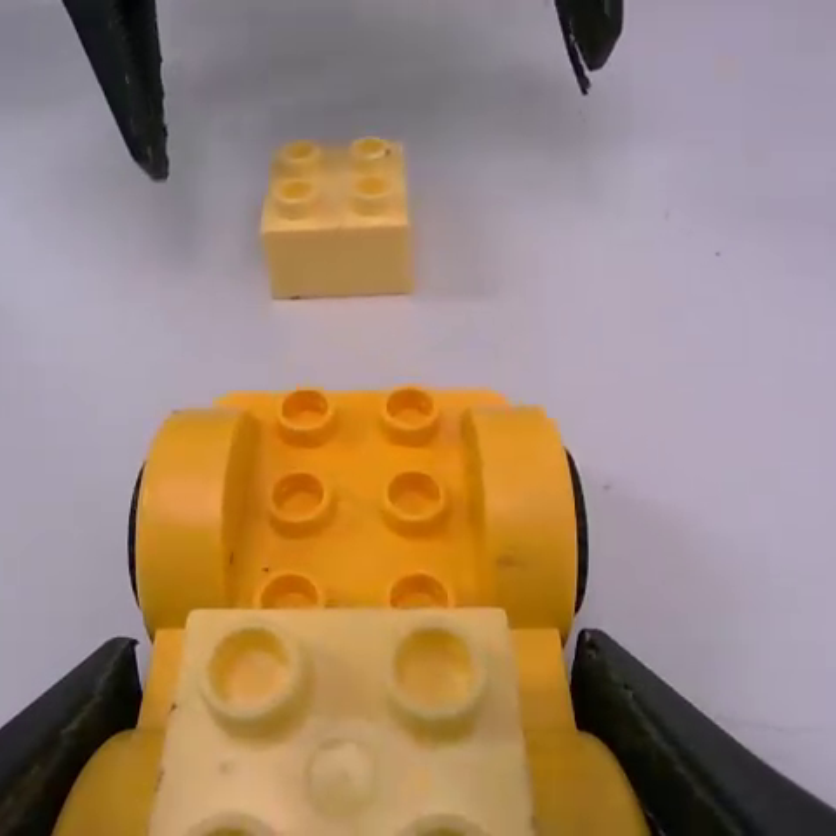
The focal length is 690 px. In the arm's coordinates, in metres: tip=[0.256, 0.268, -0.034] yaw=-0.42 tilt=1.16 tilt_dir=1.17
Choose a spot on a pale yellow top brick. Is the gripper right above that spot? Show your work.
Pale yellow top brick: pixel (342, 758)
Where the gripper would land: (359, 676)
Offset right in the picture: about 0.000 m
Offset up in the picture: about -0.019 m
Picture right, in the arm's axes = (cos(yaw), sin(yaw)) = (cos(-0.42), sin(-0.42)) = (0.913, -0.408)
Picture up, in the arm's axes = (-sin(yaw), cos(yaw)) = (0.408, 0.913)
Move = offset right * picture right + offset up * picture up = 0.000 * (0.913, -0.408) + (-0.019) * (0.408, 0.913) = (-0.008, -0.017) m
Goal = tip + move = (0.256, 0.268) + (-0.008, -0.017) = (0.248, 0.251) m
Distance to move = sqrt((-0.008)^2 + (-0.017)^2) = 0.019 m
Lined up (within 0.02 m)? 0.019 < 0.02, so yes
